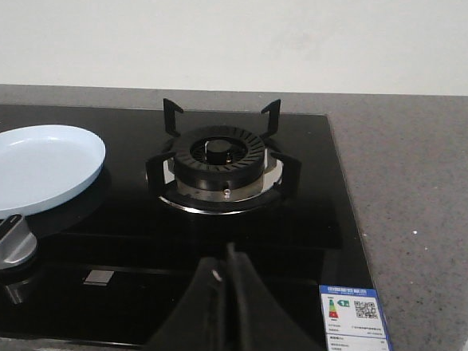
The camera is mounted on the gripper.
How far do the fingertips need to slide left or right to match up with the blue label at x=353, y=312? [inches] right: 4.0 in
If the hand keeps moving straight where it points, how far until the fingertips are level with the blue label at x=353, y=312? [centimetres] 15.7 cm
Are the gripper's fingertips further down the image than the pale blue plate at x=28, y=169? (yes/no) yes
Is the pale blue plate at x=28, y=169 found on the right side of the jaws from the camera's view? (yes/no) no
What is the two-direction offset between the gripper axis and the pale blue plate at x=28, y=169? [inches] left: 9.3 in, down: 3.4 in
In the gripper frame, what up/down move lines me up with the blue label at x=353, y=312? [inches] down: 5.4 in
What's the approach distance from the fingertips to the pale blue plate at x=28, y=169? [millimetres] 357 mm
